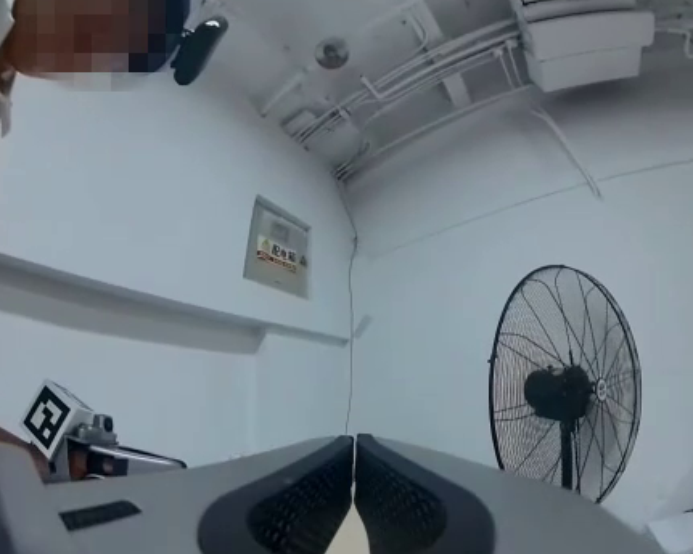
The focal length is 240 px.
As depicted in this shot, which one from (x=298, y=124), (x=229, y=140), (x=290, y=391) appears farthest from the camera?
(x=298, y=124)

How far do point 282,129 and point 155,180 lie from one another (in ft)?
4.067

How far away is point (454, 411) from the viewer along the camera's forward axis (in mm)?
1216

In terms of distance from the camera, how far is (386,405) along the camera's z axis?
1.488m

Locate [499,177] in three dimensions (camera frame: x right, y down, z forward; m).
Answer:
(1.057, -0.741, 1.529)

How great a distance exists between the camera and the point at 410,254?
1.778m

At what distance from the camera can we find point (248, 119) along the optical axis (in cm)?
162.9

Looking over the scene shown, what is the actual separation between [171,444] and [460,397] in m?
1.522

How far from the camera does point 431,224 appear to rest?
1750mm

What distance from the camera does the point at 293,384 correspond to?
127.8 centimetres

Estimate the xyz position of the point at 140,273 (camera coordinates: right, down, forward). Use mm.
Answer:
(-830, -43, 839)

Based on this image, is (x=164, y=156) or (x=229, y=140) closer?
(x=164, y=156)

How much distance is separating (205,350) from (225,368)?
0.139m

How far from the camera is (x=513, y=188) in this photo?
144.0 cm

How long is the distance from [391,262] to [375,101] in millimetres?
1293

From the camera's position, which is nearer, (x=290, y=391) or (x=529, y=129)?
(x=290, y=391)

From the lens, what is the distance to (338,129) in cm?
197.0

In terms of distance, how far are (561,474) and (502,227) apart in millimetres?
1391

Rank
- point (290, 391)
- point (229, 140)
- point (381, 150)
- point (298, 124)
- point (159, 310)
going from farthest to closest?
point (381, 150) > point (298, 124) > point (229, 140) > point (290, 391) > point (159, 310)

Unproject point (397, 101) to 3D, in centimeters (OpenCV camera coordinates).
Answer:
(38.7, -141.5, 177.3)

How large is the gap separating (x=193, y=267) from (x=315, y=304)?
76.7 cm

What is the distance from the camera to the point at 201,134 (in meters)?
1.279

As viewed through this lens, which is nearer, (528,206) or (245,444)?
(245,444)
